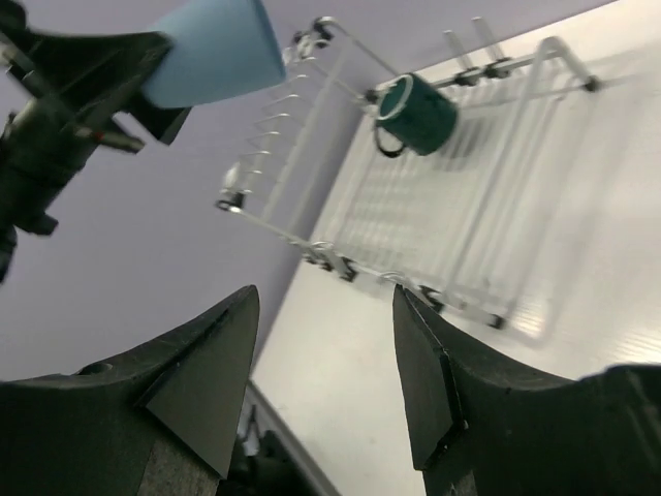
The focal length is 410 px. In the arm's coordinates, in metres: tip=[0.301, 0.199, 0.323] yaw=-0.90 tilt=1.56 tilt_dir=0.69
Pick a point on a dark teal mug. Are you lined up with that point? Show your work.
Dark teal mug: at (416, 114)
Where the gripper would land, going straight down: (656, 436)
Offset right in the image ≈ -0.074 m
Offset up in the image ≈ 0.388 m
Image right, in the arm's axes = (cos(yaw), sin(yaw)) = (cos(-0.90), sin(-0.90)) = (0.622, -0.783)
Image up, in the arm's axes = (-sin(yaw), cos(yaw)) = (0.783, 0.622)
Move = offset right × image right + offset up × image up = -0.074 × (0.622, -0.783) + 0.388 × (0.783, 0.622) = (0.258, 0.299) m
New position = tip + move = (0.301, 0.199) + (0.258, 0.299) = (0.559, 0.498) m
Distance to move = √(0.258² + 0.299²) = 0.395 m
Lined up (within 0.02 m)? 0.395 ≥ 0.02, so no
